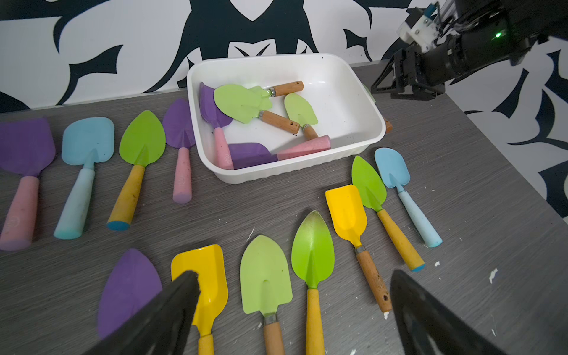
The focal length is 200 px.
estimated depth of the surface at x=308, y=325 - 0.27m.
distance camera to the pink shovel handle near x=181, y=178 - 0.32m.
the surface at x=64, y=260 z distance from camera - 0.27m.
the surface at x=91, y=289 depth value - 0.26m.
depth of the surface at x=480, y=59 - 0.28m.
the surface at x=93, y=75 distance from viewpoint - 0.38m.
